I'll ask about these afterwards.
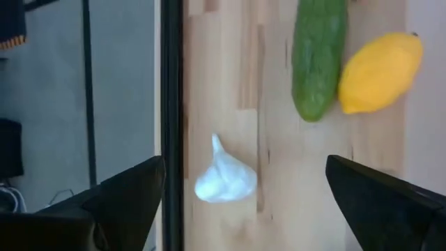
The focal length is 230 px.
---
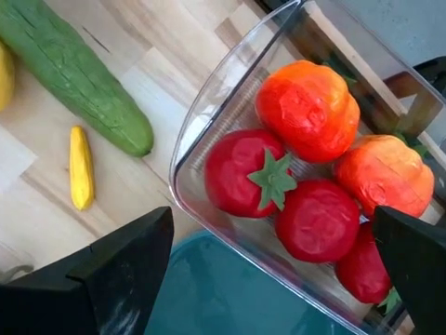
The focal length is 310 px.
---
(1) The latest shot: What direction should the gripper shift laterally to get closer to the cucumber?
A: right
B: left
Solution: B
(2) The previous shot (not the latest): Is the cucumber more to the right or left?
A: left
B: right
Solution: B
